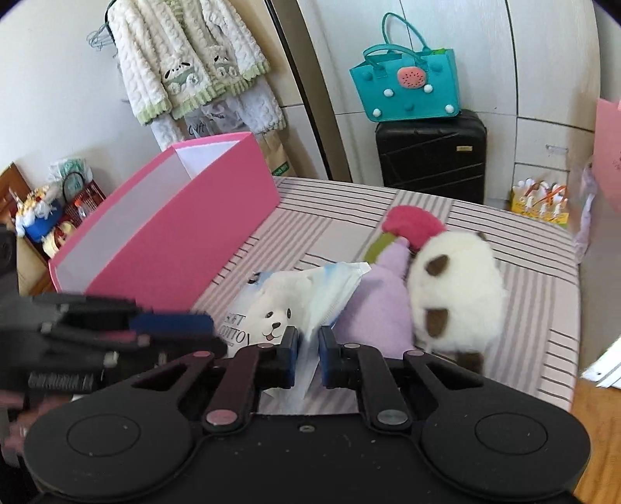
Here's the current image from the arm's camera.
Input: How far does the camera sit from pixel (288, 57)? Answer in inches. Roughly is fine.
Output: 27
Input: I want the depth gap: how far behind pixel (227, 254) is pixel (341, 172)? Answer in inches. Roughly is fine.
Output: 38
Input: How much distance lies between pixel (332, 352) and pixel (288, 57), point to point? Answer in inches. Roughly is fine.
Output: 35
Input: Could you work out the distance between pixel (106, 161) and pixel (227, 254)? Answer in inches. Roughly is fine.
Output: 54
